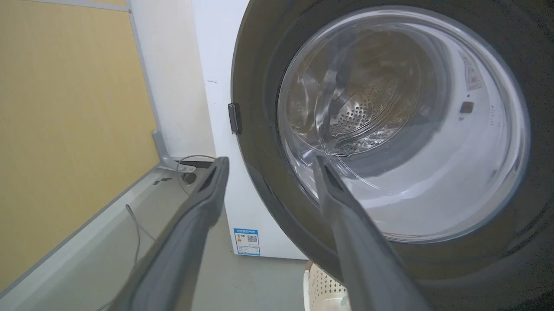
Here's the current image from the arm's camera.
Which is more close to camera, the point at (77, 33) or the point at (158, 33)? the point at (77, 33)
Quick one: depth of the point at (70, 101), in cm? Roughly is fine. Spell it out. sixty-nine centimetres
what is distance between the point at (158, 33) and the point at (70, 101)
Report lengths in cm. Roughly is fine. Spell it out. forty-seven centimetres
Who's farther from the camera here, the point at (170, 92) or the point at (102, 263)? the point at (170, 92)
What's the as-the-crow-flies distance from the point at (77, 33) to the point at (102, 263), in cm? Roughly is fine. Spell it out. seventy-nine centimetres
What's the depth to the point at (150, 44), in cm? Roughly is fine. Spell it out. ninety-six centimetres
how far away is the point at (265, 239) from the camera in this shot
Report lengths in cm. Roughly is fine. Spell it out. sixty centimetres
Calculate the distance from the point at (265, 239) to the point at (150, 44). Report lengths in cm. Roughly is fine. Spell it out. ninety-nine centimetres
